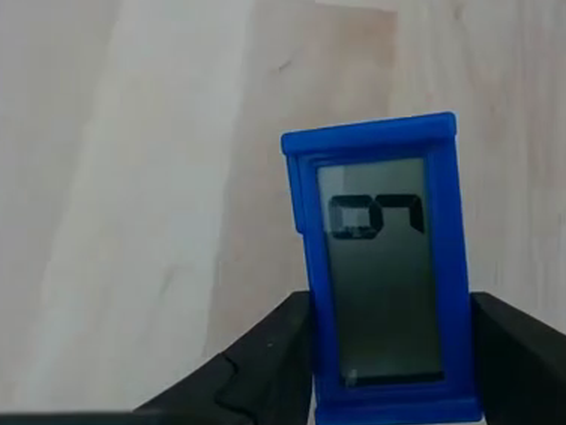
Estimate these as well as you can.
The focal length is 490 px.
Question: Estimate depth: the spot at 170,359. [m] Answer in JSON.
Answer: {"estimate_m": 0.134}

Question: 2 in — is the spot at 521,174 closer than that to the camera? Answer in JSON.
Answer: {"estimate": false}

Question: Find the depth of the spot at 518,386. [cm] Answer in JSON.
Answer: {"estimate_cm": 7.4}

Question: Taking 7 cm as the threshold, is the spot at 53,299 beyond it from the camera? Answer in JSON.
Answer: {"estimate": true}

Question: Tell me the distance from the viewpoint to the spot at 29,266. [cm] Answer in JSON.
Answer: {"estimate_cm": 14.4}

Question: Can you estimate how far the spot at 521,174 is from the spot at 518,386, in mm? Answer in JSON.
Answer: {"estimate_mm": 90}

